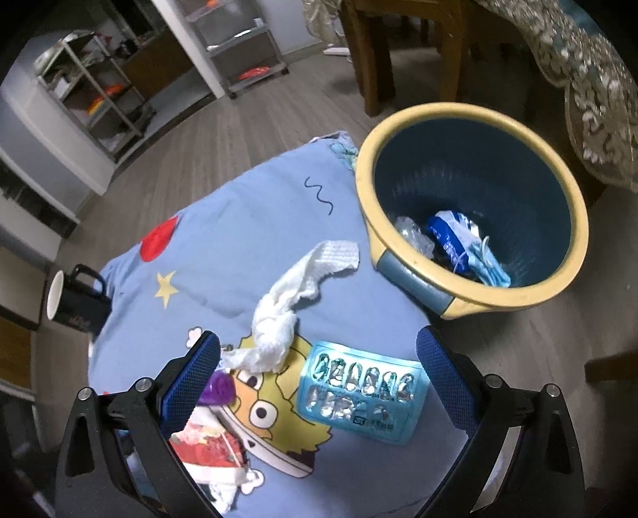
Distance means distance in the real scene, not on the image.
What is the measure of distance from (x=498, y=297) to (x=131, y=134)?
90.16 inches

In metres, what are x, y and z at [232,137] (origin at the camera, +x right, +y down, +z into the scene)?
(-0.336, -0.487, 0.819)

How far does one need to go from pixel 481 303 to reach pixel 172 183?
103.7 centimetres

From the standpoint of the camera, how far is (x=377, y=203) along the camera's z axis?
200mm

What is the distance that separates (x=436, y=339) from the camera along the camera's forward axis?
92 mm

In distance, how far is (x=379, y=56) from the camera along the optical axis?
0.500 meters

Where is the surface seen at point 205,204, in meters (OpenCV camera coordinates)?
(-0.158, -0.082, 0.307)

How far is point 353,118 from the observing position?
2.179 ft

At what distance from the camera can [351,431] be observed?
0.511 feet

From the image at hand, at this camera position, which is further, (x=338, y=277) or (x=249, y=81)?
(x=249, y=81)

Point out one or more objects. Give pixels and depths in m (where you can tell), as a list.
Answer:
- tissue [287,314]: 0.187 m
- lace-edged tablecloth [589,92]
- blister pack [359,394]: 0.160 m

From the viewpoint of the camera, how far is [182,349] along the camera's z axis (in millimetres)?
233

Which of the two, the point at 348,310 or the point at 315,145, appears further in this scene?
the point at 315,145

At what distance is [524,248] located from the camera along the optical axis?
0.882 feet

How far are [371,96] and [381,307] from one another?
2.175 feet

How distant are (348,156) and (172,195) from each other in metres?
0.764

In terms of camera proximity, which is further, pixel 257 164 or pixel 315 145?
pixel 257 164

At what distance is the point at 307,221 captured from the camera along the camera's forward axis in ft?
0.796
